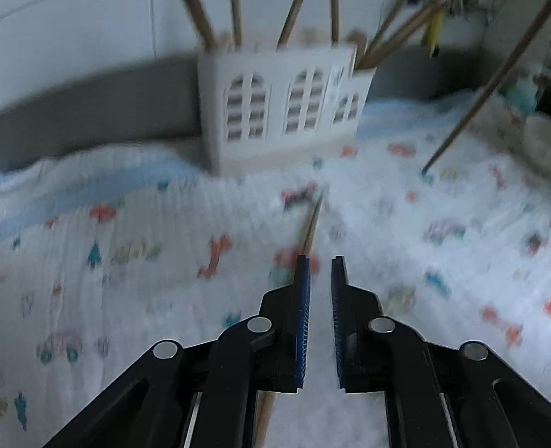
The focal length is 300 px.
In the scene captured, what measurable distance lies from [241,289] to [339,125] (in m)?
0.219

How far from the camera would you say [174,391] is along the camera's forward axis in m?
0.061

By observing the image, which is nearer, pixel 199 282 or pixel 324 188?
pixel 199 282

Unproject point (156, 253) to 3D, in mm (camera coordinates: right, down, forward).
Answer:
(-107, 28, 258)

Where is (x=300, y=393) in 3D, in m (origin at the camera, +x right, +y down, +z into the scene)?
(0.013, 0.116, 0.184)

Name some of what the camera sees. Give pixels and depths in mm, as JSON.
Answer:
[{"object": "white utensil holder", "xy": [285, 106], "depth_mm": 283}, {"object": "patterned cloth", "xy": [119, 264], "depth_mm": 247}]

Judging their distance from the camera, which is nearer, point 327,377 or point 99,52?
point 327,377

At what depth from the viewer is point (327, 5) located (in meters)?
0.328

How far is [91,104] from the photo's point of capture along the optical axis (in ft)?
0.934

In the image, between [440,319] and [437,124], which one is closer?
[440,319]

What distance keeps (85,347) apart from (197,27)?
0.262 m

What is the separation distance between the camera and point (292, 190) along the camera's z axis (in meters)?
0.317

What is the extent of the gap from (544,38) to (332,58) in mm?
511

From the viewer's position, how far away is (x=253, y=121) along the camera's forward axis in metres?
0.286

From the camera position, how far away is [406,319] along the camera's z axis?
0.217 meters

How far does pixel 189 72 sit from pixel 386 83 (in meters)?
0.314

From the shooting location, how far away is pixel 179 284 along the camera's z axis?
0.239 meters

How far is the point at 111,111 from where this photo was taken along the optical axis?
0.993 feet
